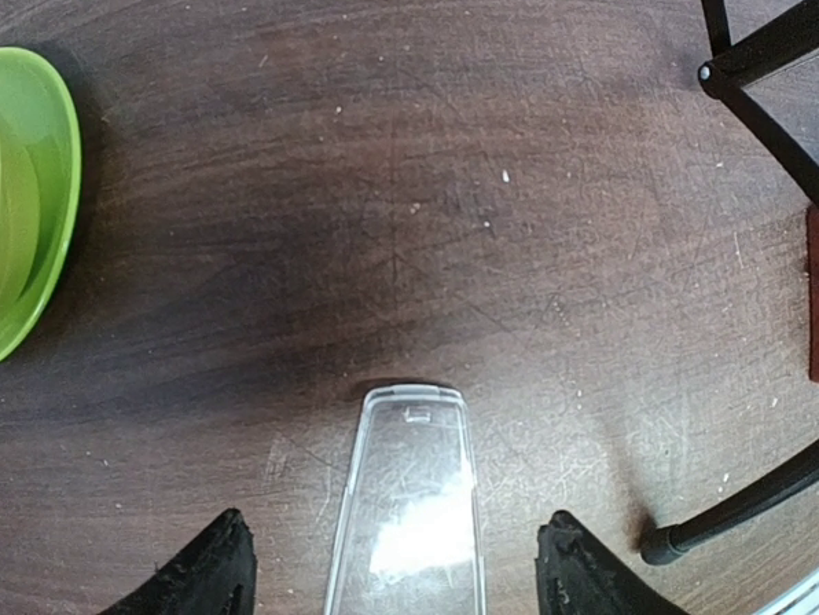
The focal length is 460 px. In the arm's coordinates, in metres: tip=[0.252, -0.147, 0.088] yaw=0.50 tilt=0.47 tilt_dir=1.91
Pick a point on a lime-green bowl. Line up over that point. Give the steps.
Lime-green bowl: at (3, 202)
Going straight down, the gripper lands at: (379, 444)
Offset right in the picture ≈ -0.127 m
Offset up in the picture ≈ 0.084 m
Picture right, in the arm's axes = (cos(yaw), sin(yaw)) = (cos(0.50), sin(0.50)) = (0.878, 0.479)
Picture up, in the arm's axes = (-sin(yaw), cos(yaw)) = (-0.479, 0.878)
Move = offset right · picture right + offset up · picture up = -0.127 · (0.878, 0.479) + 0.084 · (-0.479, 0.878) = (-0.152, 0.013) m
Target = tip + move = (0.252, -0.147) + (-0.152, 0.013) = (0.100, -0.134) m
Distance to move = √((-0.152)² + 0.013²) = 0.153 m
Lined up before the move (within 0.02 m)? 0.153 ≥ 0.02, so no
